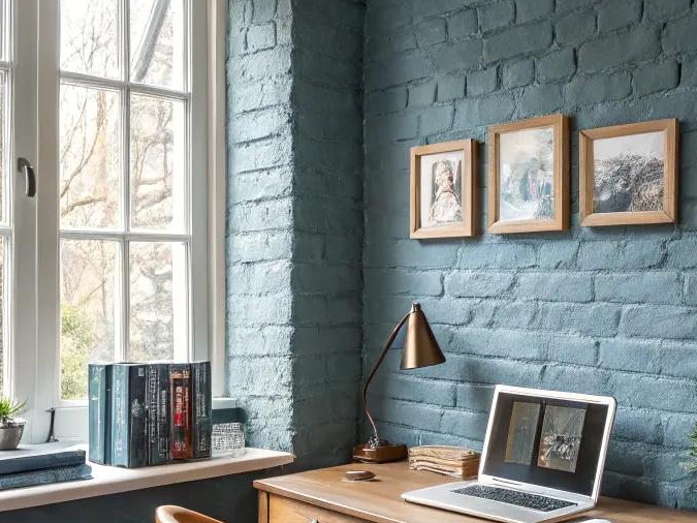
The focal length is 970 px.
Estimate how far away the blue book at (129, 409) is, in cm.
253.1
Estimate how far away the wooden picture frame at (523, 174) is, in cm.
251.0
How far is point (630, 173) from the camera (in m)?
2.275
